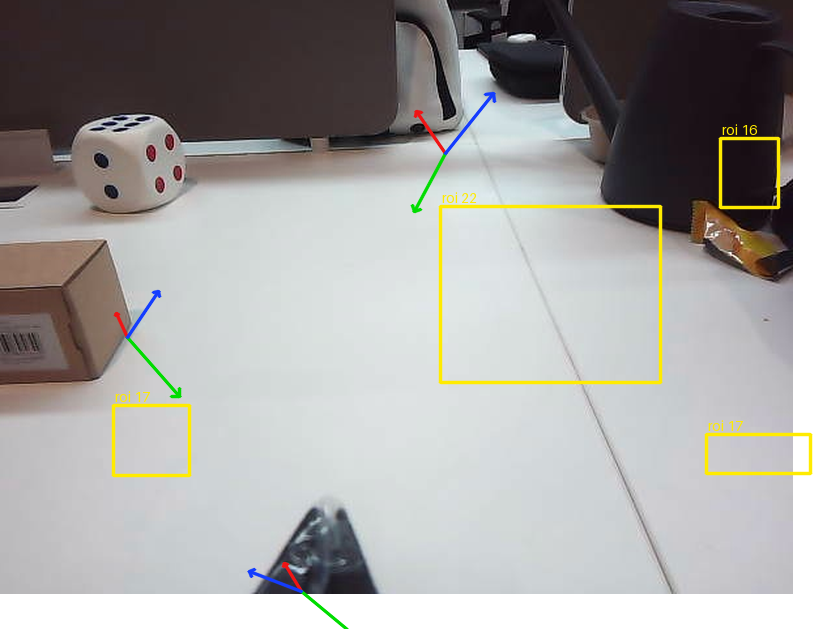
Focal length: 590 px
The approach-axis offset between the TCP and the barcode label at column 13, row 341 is 22cm.
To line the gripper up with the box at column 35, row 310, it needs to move 20cm to the left.
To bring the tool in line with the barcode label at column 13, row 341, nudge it left.
